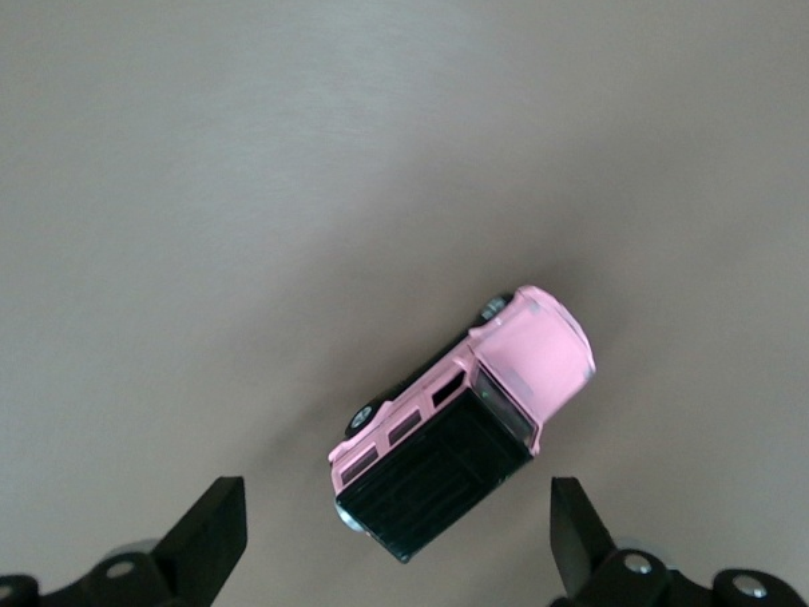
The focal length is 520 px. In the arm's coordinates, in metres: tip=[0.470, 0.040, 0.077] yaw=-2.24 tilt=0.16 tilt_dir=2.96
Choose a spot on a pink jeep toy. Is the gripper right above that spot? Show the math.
Pink jeep toy: pixel (461, 427)
Spot straight below the gripper: (397, 404)
Gap right in the image: about 0.025 m
Gap up in the image: about -0.001 m
Image right, in the arm's axes = (cos(yaw), sin(yaw)) = (cos(-2.24), sin(-2.24)) = (-0.620, -0.784)
Image up, in the arm's axes = (-sin(yaw), cos(yaw)) = (0.784, -0.620)
Move = gap right * image right + gap up * image up = 0.025 * (-0.620, -0.784) + (-0.001) * (0.784, -0.620) = (-0.016, -0.019) m
Target = tip + move = (0.470, 0.040) + (-0.016, -0.019) = (0.454, 0.021) m
Length of the move = sqrt((-0.016)^2 + (-0.019)^2) = 0.025 m
Lined up (within 0.02 m)? 0.025 >= 0.02, so no
